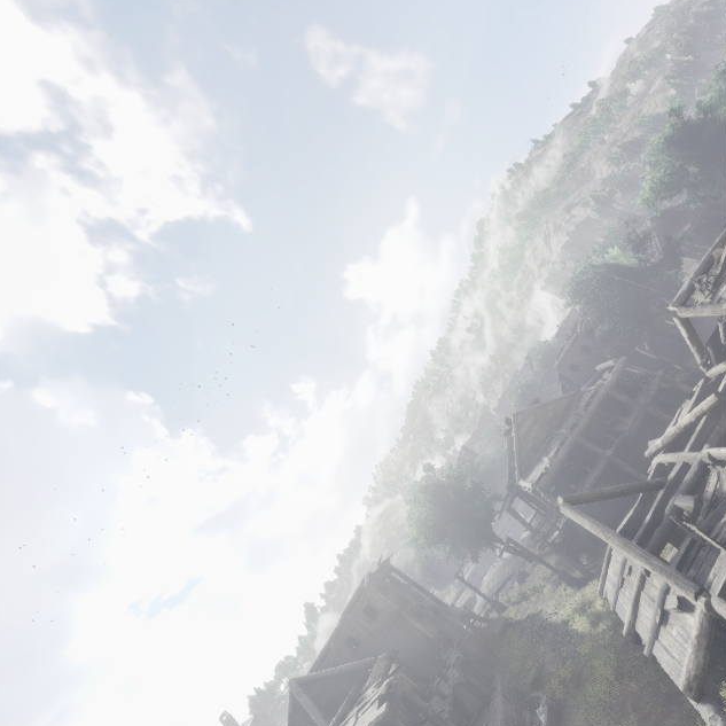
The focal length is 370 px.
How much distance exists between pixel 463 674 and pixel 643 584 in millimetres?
10245

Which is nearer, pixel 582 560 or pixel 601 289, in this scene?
pixel 582 560

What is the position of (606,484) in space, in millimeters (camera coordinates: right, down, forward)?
(17128, 8571, 25753)

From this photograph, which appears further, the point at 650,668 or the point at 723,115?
the point at 723,115

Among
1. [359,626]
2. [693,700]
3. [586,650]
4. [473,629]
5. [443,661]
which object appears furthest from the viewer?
[473,629]

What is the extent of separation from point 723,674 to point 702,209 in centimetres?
4666

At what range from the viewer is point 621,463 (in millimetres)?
24024

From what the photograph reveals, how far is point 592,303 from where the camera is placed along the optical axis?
3245 centimetres

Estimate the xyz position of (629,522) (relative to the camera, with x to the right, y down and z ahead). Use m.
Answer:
(12.45, 7.46, 17.10)

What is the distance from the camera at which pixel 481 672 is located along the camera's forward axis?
2084 cm

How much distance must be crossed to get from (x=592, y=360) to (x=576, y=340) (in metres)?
2.50

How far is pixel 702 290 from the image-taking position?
14.8 metres

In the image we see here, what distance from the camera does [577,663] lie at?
17.5 meters

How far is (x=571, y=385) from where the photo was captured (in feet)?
130

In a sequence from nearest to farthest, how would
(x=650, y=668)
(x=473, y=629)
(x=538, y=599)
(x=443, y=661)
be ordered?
(x=650, y=668), (x=443, y=661), (x=538, y=599), (x=473, y=629)

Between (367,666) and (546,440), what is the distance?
19.2 m

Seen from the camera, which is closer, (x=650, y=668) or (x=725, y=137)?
(x=650, y=668)

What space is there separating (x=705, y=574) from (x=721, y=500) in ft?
7.66

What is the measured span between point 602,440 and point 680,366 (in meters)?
7.57

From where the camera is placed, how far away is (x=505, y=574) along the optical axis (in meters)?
40.9

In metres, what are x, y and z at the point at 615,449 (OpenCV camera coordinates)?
(16.95, 5.79, 24.57)

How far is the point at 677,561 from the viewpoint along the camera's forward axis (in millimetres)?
11441

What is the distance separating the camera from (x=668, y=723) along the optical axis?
39.0ft
